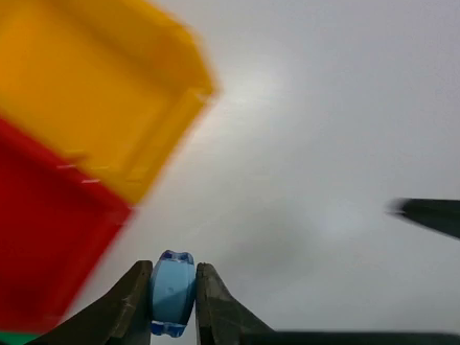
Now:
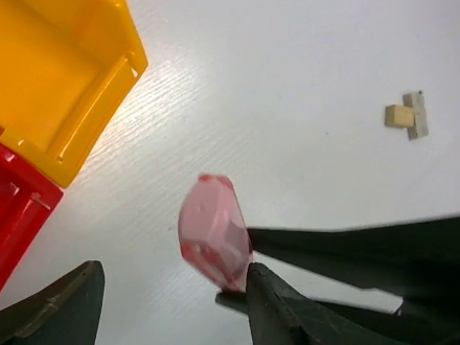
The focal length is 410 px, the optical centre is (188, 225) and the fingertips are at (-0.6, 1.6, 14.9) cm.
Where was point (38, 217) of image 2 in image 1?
[110, 232]
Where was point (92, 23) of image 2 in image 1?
[166, 58]
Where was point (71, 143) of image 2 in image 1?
[143, 166]
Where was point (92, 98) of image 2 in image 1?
[163, 124]
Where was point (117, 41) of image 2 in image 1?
[188, 73]
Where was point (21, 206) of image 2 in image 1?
[97, 222]
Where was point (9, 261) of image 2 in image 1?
[85, 269]
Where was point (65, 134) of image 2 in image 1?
[138, 157]
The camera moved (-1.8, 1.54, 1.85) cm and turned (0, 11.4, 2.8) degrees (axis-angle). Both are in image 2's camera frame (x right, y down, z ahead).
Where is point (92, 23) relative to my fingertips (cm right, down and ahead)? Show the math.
Match in image 1: (166, 58)
Lens distortion: small
Without the rotation = (166, 58) rotated by (0, -11.4, -2.8) degrees = (74, 56)
Shift in y = 56 - 23 = 33 px
Pixels from centre = 56 - 225 = -169 px
Depth = (focal length · move down - pixels from centre · move ahead) / shift = (410 · 1.54 - (-169) · 1.85) / 33 = (631.4 - (-312.65)) / 33 = 944.05 / 33 = 28.6 cm
Right of the camera ≈ -6.8 cm
Down from the camera ≈ -14.2 cm
From the fingertips = (right, down, depth) - fingertips = (-6.8, -14.2, 28.6) - (-0.6, 1.6, 14.9) = (-6.2, -15.8, 13.7) cm
Is that point where the fingertips would close? no
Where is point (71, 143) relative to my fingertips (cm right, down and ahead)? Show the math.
Match in image 1: (143, 166)
Lens distortion: small
Without the rotation = (143, 166) rotated by (0, -11.4, -2.8) degrees = (54, 168)
Shift in y = 168 - 143 = 25 px
Pixels from centre = 168 - 225 = -57 px
Depth = (focal length · move down - pixels from centre · move ahead) / shift = (410 · 1.54 - (-57) · 1.85) / 25 = (631.4 - (-105.45)) / 25 = 736.85 / 25 = 29.5 cm
Right of the camera = (x - centre x) · depth / focal length = (71 - 188) · 29.5 / 410 = -8.4 cm
Down from the camera = (y - centre y) · depth / focal length = (143 - 225) · 29.5 / 410 = -5.9 cm
From the fingertips = (right, down, depth) - fingertips = (-8.4, -5.9, 29.5) - (-0.6, 1.6, 14.9) = (-7.8, -7.5, 14.6) cm
Is that point where the fingertips would close? no
